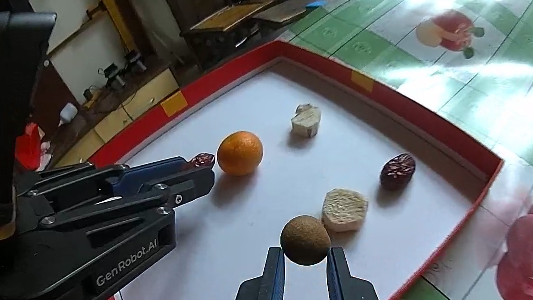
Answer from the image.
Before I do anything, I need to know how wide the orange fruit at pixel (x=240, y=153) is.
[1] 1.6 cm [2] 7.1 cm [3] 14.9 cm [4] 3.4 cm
4
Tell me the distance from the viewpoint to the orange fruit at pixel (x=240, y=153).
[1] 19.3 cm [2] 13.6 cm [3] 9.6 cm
1
